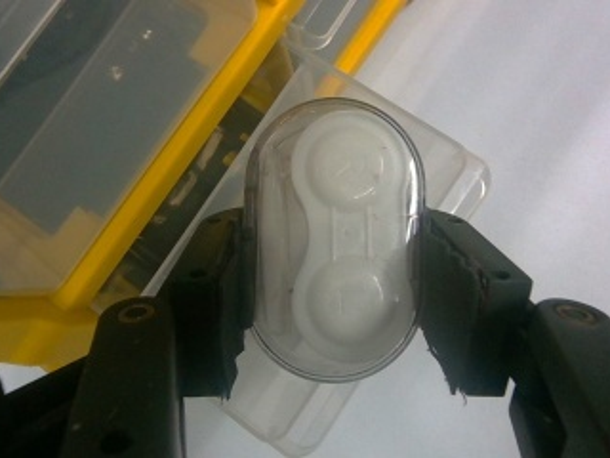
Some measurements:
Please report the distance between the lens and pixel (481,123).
24.0cm

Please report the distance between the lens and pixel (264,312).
8.5cm

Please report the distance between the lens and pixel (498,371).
7.1cm

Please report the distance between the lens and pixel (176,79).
12.9cm

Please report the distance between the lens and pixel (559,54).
24.0cm

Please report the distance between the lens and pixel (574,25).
24.1cm

